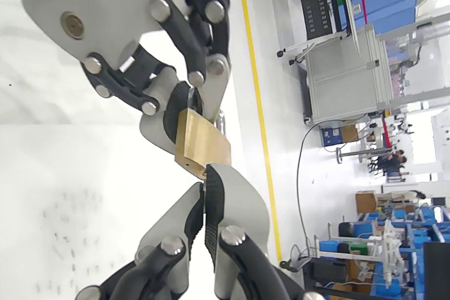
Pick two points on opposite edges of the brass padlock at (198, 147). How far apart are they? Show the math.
Real size ≈ 3.0 cm
Edge pixels: (183, 168), (215, 126)
Size in pixels = √((215 - 183)² + (168 - 126)²) = 53 px
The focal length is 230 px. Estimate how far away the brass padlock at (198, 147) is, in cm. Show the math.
Depth = focal length × real size / size in pixels = 230 × 3.0 / 53 = 13.0 cm
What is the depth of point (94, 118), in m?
0.26
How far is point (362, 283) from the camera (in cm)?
241.3
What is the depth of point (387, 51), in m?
2.59
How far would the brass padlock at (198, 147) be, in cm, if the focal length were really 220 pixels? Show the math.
Depth = focal length × real size / size in pixels = 220 × 3.0 / 53 = 12.5 cm
